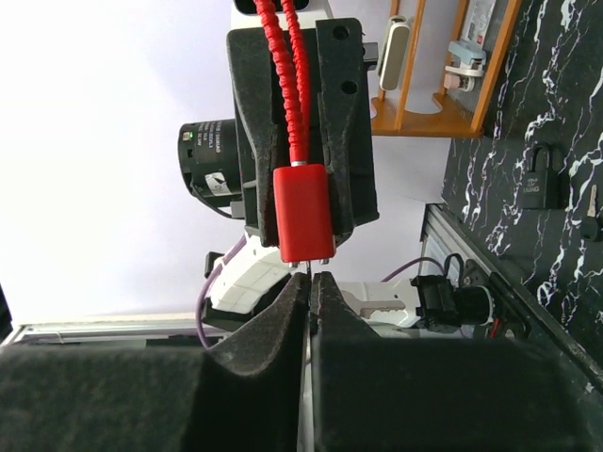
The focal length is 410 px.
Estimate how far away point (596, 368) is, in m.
0.453
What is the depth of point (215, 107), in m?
0.775
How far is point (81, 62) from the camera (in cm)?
71.3
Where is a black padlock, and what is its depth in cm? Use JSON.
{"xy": [541, 179], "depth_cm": 51.1}
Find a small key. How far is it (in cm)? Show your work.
Location: (591, 223)
Opposite edges: (591, 188), (591, 240)
Apparent size = 240 - 188 = 52 px
Real size ≈ 5.9 cm
Distance from the camera = focal length × real size / apparent size = 410 × 5.9 / 52 = 46.5 cm
